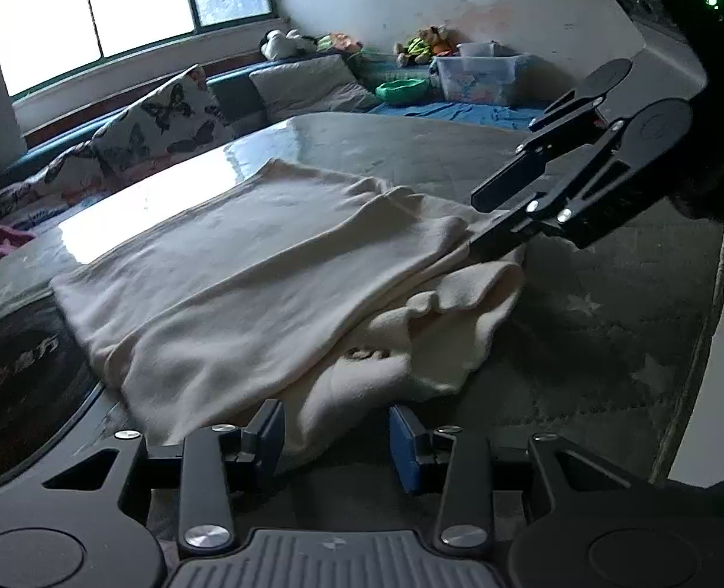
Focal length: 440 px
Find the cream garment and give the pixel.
274,266
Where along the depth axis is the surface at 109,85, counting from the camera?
roughly 2.102 metres
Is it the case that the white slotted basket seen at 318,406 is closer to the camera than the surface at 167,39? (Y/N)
not in view
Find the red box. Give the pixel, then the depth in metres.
not in view
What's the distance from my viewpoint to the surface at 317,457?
roughly 0.167 metres
